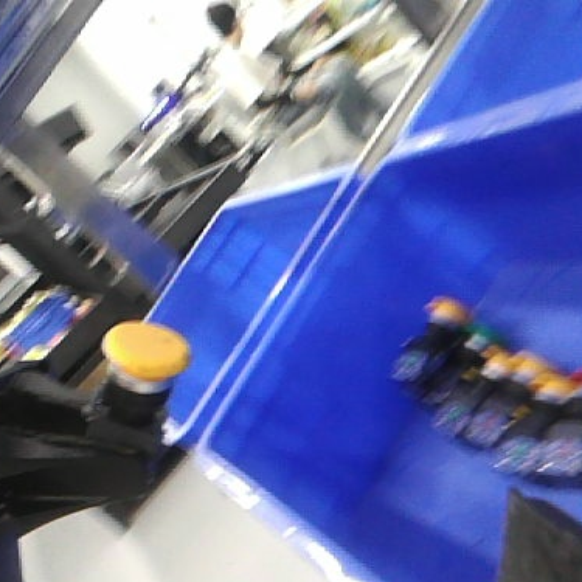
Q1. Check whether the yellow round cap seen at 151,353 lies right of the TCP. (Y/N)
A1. N.

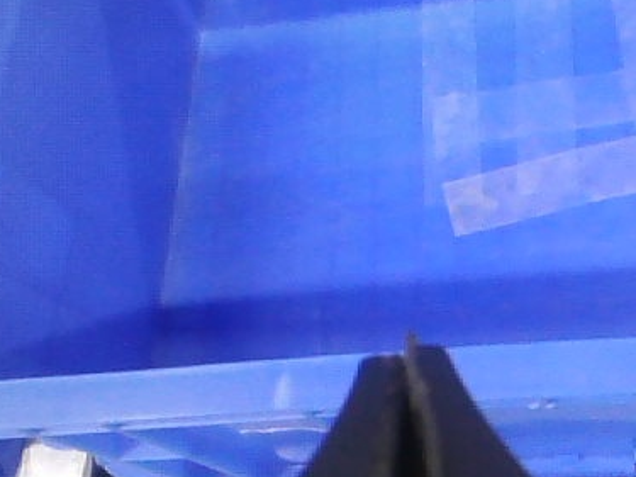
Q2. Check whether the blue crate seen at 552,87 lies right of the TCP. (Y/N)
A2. Y.

